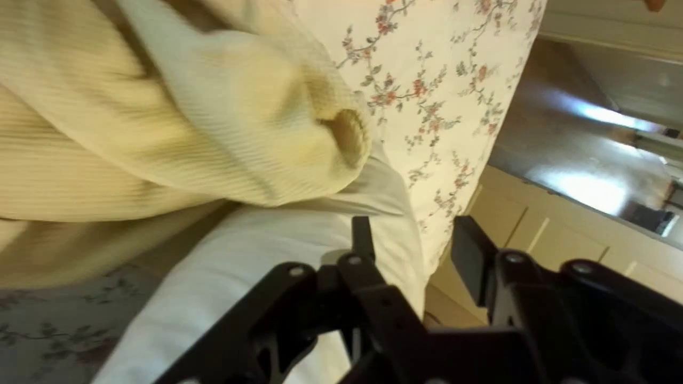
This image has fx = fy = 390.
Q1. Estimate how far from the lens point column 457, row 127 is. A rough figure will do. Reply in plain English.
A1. The depth of point column 457, row 127 is 61 centimetres.

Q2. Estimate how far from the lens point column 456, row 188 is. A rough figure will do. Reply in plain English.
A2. The depth of point column 456, row 188 is 69 centimetres.

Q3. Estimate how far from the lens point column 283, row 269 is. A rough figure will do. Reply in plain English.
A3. The depth of point column 283, row 269 is 12 centimetres.

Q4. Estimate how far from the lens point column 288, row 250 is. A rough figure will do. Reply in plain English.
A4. The depth of point column 288, row 250 is 31 centimetres.

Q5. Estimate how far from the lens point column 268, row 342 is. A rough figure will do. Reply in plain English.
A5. The depth of point column 268, row 342 is 9 centimetres.

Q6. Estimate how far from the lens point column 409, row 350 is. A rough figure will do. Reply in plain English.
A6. The depth of point column 409, row 350 is 8 centimetres.

